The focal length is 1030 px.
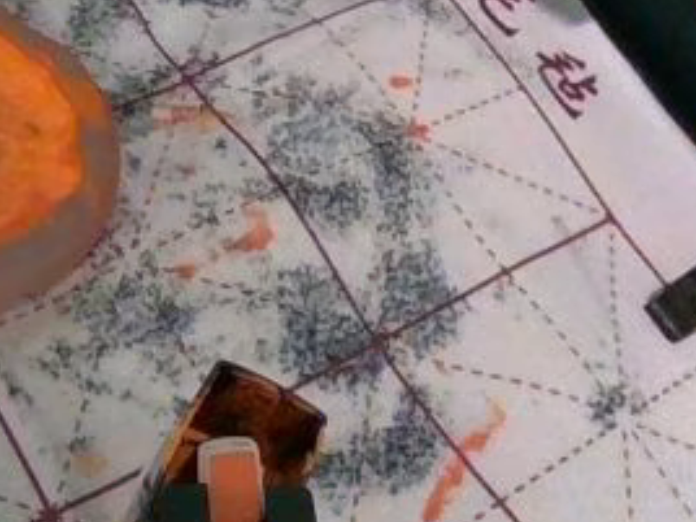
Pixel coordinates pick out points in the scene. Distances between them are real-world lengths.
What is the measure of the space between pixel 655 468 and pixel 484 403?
0.05m

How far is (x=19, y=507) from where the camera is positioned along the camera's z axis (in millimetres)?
227

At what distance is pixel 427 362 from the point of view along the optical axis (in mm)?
282

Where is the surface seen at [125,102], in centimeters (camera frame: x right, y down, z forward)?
(-6.6, -4.7, 29.7)

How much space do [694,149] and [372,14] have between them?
11.6 centimetres

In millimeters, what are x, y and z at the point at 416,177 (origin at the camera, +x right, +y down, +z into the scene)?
(20, -25, 310)

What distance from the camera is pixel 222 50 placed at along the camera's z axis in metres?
0.32

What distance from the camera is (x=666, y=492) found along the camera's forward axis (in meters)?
0.29

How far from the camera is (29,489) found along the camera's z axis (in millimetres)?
230

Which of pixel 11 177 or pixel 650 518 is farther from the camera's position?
pixel 650 518

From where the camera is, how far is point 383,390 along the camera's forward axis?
274mm

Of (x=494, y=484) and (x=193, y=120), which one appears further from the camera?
(x=193, y=120)

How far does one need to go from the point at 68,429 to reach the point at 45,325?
0.03 meters

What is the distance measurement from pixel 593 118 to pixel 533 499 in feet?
0.45

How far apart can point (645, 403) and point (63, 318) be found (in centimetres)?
16.1

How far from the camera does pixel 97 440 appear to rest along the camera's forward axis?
24.0 cm

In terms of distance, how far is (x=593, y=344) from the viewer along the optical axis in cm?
30.3

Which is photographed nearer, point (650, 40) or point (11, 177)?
point (11, 177)

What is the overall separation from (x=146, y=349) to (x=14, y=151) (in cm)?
6.3

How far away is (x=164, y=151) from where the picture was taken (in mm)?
290

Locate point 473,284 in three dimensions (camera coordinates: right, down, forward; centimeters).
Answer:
(3.5, 0.6, 30.0)

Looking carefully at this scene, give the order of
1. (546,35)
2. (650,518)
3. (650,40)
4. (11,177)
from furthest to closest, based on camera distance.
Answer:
1. (650,40)
2. (546,35)
3. (650,518)
4. (11,177)

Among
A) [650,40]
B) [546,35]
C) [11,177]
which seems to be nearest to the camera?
[11,177]
